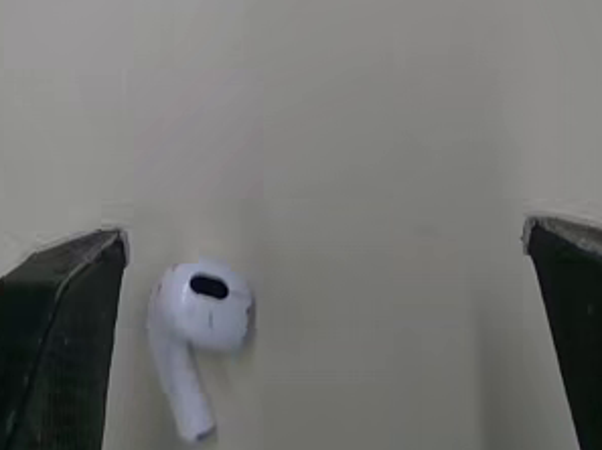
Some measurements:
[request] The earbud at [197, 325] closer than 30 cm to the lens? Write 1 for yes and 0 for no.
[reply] 1
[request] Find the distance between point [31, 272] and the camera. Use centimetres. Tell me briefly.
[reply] Point [31, 272] lies at roughly 8.0 cm from the camera.
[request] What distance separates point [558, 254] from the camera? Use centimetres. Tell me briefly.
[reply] The camera is separated from point [558, 254] by 9.8 cm.
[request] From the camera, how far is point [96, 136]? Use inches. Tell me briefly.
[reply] Point [96, 136] sits 5.4 in from the camera.
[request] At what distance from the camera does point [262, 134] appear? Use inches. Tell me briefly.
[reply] Along the camera's viewing axis, point [262, 134] is 5.5 in out.
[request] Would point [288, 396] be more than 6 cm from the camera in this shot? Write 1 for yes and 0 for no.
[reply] 1
